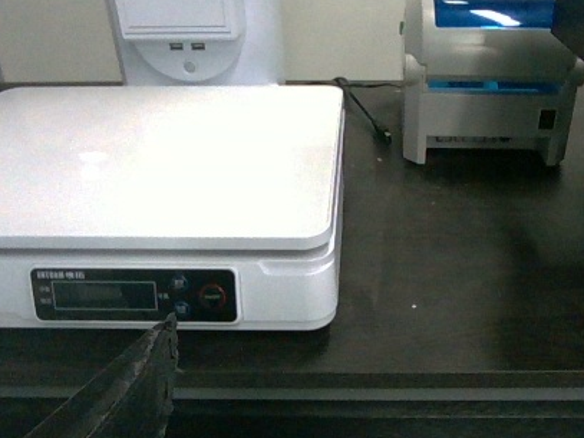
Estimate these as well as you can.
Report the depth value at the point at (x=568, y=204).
About 53.5 centimetres.

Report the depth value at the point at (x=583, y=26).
About 40.3 centimetres.

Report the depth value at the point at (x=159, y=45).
About 65.1 centimetres.

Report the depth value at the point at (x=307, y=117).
About 52.7 centimetres.

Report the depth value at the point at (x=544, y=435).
About 38.8 centimetres.

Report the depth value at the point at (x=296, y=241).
About 35.9 centimetres.

